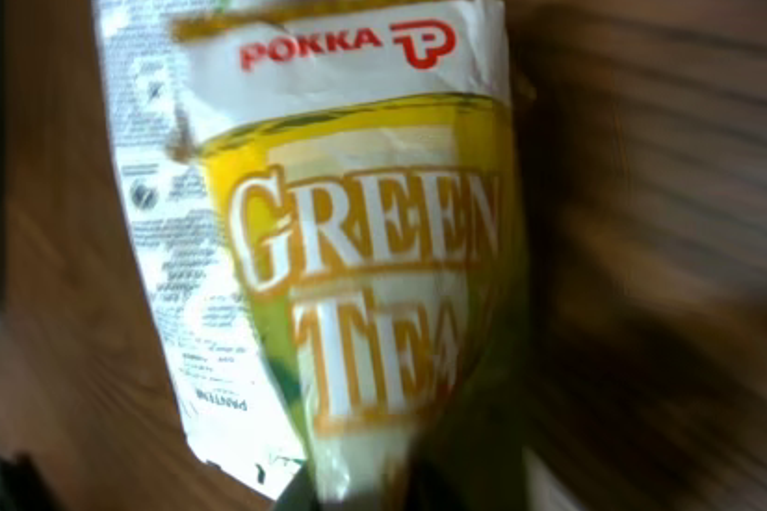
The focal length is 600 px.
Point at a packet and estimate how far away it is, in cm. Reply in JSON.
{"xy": [346, 97], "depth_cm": 8.6}
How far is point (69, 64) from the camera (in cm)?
27.5
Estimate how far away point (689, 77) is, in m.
0.105
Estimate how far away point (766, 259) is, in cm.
10.2
